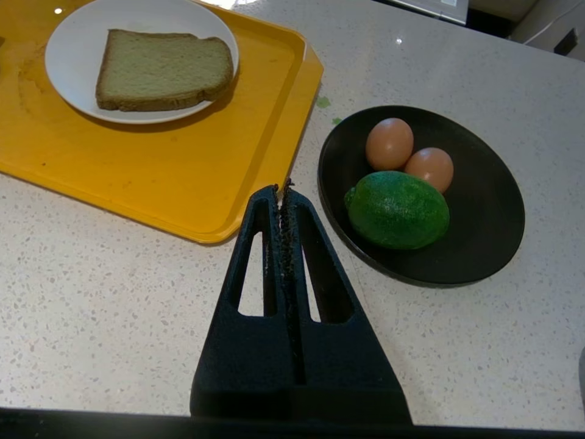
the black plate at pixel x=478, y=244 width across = 19.9 centimetres
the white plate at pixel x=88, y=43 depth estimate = 42.7 centimetres
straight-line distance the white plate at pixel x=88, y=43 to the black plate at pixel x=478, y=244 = 44.8 centimetres
